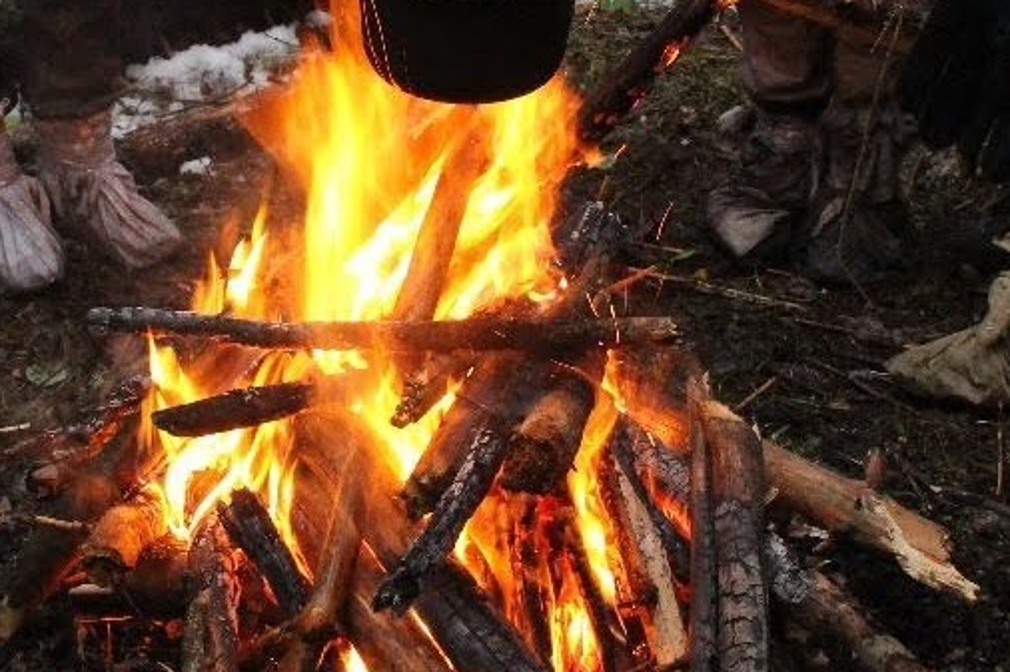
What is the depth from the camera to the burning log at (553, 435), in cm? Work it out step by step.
Opposite edges: (573, 375), (527, 493)
Physical size across the line of sight ≈ 27.8 cm
Size in pixels = √((573 − 527)² + (493 − 375)²) = 127 px
Focal length ≈ 1550 px
Depth = focal length × physical size / size in pixels = 1550 × 27.8 / 127 = 339.3 cm
